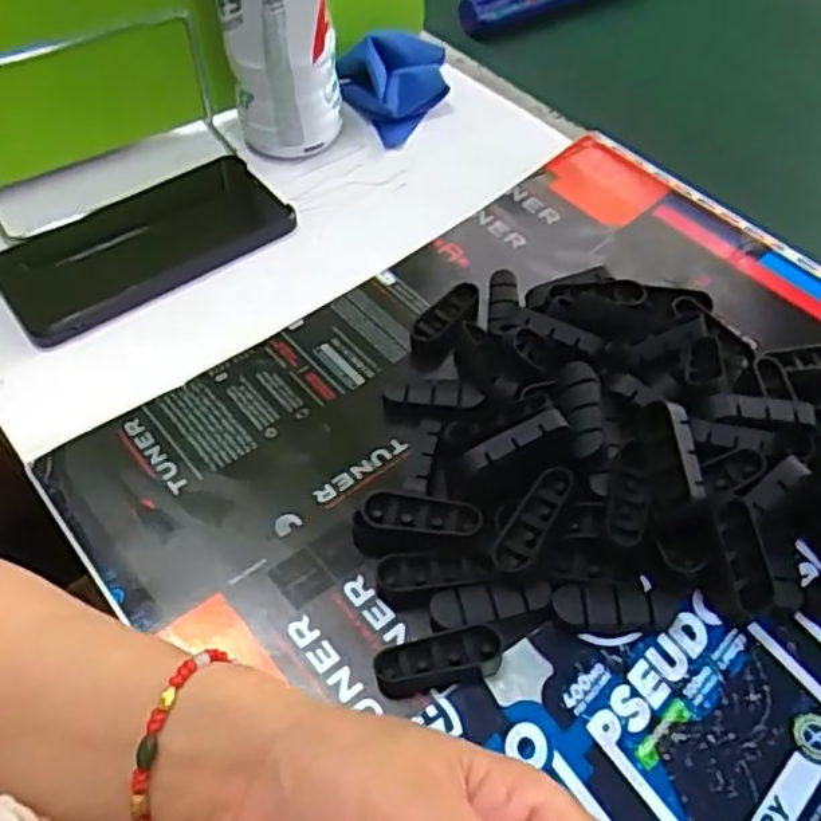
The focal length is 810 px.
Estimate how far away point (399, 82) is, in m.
0.51
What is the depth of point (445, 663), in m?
0.30
